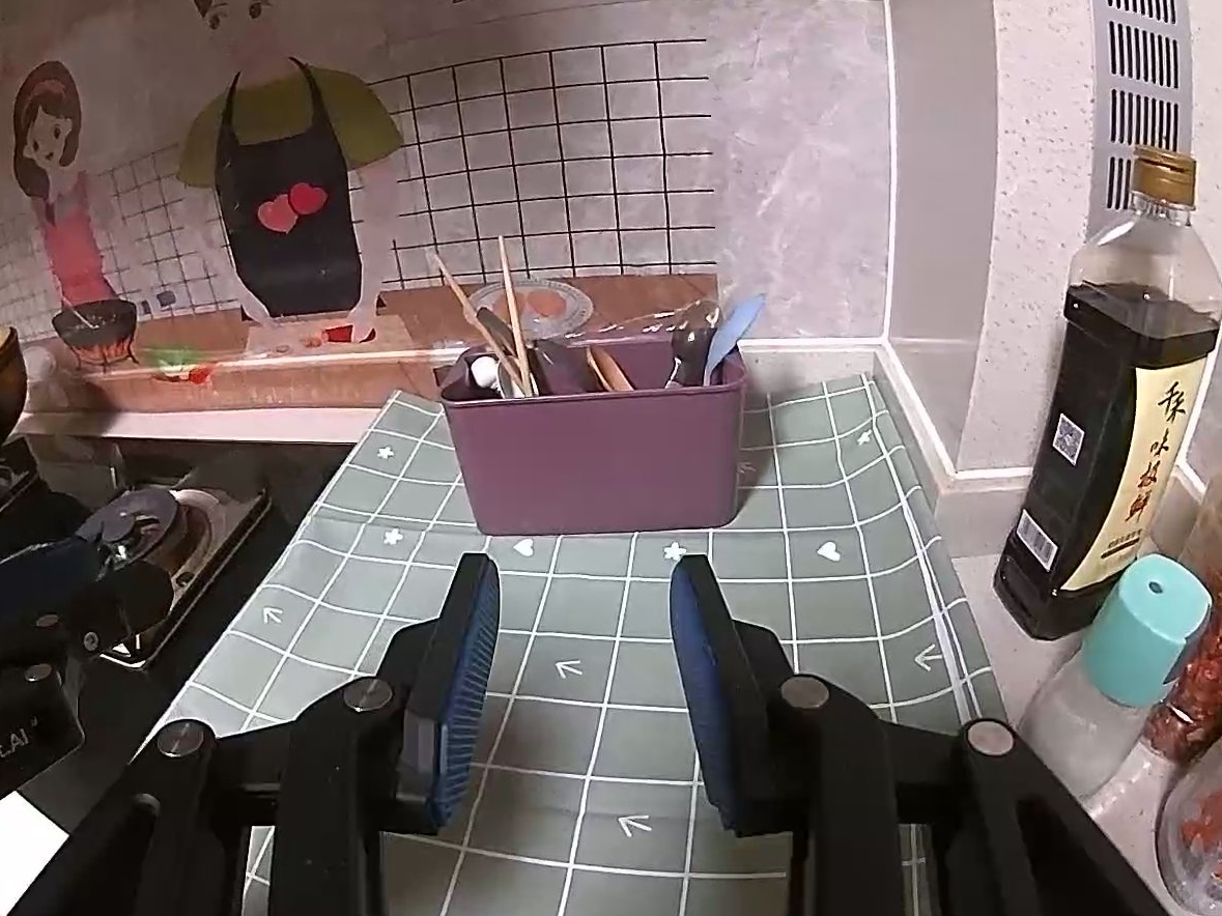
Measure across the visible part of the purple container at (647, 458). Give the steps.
Real span ≈ 17.7 cm
Edges: (453, 441), (739, 429)
Span in pixels = √((739 − 453)² + (441 − 429)²) = 286 px
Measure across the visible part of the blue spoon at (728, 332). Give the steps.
Real span ≈ 5.8 cm
Edges: (705, 365), (757, 294)
Span in pixels = √((757 − 705)² + (365 − 294)²) = 88 px
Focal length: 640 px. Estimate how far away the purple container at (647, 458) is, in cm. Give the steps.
Depth = focal length × real span / span in pixels = 640 × 17.7 / 286 = 39.6 cm
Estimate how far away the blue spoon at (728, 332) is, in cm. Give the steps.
Depth = focal length × real span / span in pixels = 640 × 5.8 / 88 = 42.2 cm
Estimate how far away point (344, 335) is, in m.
0.603
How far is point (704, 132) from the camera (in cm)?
45.5
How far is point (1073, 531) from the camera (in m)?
0.248
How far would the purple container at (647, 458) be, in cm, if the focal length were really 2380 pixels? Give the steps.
Depth = focal length × real span / span in pixels = 2380 × 17.7 / 286 = 147.3 cm
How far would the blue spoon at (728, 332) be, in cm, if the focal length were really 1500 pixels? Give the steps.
Depth = focal length × real span / span in pixels = 1500 × 5.8 / 88 = 98.9 cm
